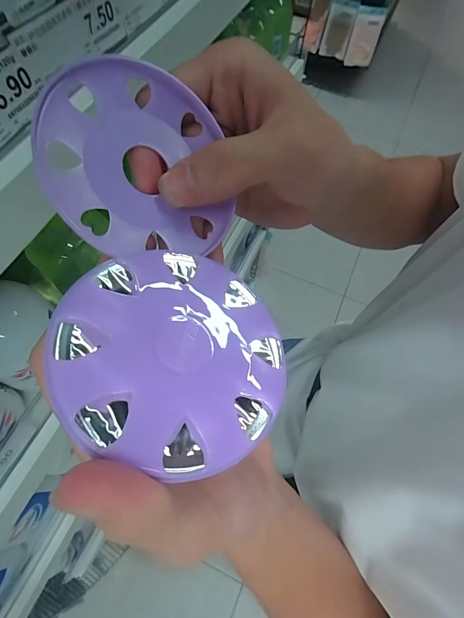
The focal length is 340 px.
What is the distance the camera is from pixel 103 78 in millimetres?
117

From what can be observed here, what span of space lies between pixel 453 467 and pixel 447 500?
0.017 metres

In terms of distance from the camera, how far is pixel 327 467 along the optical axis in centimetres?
28.7

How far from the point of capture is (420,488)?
0.632ft

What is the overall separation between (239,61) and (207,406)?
0.433 ft

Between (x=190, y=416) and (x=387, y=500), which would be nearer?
(x=190, y=416)

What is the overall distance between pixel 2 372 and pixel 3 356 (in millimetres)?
16

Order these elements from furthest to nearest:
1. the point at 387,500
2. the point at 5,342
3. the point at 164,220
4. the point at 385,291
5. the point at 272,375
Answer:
the point at 385,291 > the point at 5,342 > the point at 387,500 > the point at 164,220 > the point at 272,375

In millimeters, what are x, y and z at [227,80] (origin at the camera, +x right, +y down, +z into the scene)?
(-2, -92, 136)

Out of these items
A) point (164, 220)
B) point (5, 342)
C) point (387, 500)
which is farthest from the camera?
point (5, 342)

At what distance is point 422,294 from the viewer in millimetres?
259

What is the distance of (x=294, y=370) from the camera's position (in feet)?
1.503

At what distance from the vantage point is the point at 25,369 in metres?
0.299

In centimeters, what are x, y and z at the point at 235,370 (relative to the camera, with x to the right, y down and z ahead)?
(0.1, 1.9, 10.6)

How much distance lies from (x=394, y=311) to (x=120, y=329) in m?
0.259

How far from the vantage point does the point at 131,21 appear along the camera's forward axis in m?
0.222

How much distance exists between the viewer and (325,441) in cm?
30.5

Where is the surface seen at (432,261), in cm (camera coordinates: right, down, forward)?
(15.9, -3.7, 26.9)

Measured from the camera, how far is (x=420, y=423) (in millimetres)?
216

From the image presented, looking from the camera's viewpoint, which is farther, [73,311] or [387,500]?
[387,500]

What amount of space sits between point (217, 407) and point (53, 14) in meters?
0.217

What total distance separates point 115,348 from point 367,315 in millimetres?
308
